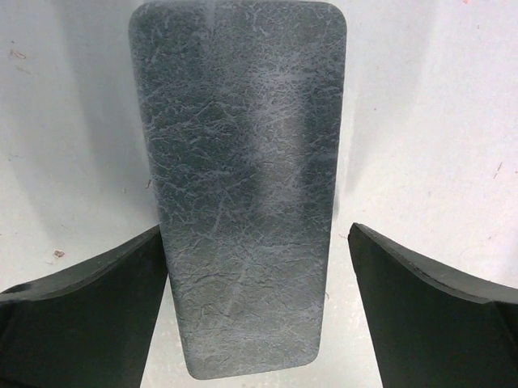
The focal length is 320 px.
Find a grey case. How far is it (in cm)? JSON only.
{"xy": [239, 80], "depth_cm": 9.8}
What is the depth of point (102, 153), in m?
0.141
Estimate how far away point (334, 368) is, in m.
0.225
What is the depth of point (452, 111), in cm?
16.2
